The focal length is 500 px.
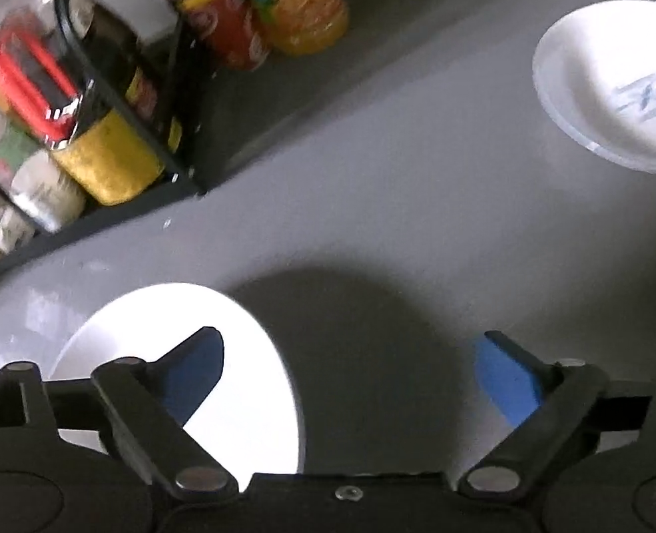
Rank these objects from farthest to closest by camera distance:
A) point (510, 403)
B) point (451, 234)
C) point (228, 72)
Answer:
1. point (228, 72)
2. point (451, 234)
3. point (510, 403)

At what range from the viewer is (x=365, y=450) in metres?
0.262

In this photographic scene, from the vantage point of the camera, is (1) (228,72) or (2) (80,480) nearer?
(2) (80,480)

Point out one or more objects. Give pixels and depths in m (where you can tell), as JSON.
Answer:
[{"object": "black wire rack", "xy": [65, 12]}, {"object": "smaller white plate", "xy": [645, 91], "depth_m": 0.285}]

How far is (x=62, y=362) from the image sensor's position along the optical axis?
30.7cm

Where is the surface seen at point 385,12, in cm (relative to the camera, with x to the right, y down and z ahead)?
(5.4, -24.3, 43.0)

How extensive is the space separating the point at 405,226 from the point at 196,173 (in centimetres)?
19.7

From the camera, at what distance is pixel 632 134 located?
0.277m

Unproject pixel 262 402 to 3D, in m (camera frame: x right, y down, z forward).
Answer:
(-0.037, 0.076, 0.269)

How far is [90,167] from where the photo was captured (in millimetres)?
349

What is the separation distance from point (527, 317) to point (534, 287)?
0.019m

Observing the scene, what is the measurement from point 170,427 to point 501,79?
357mm

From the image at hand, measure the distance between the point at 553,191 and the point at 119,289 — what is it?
33.5cm

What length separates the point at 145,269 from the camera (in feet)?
1.255

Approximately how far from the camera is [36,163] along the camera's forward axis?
1.268 ft

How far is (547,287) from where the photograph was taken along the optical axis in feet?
0.872

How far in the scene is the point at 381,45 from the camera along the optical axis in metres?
0.409

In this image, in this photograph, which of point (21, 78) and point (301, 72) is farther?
point (301, 72)
